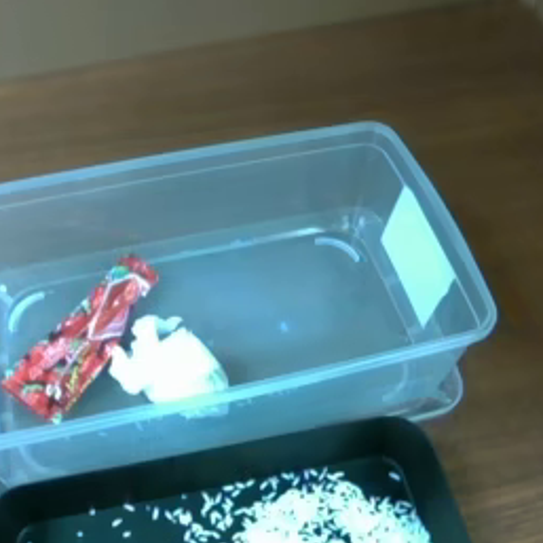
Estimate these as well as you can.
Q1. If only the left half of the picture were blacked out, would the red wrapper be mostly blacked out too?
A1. yes

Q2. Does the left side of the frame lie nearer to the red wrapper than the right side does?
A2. yes

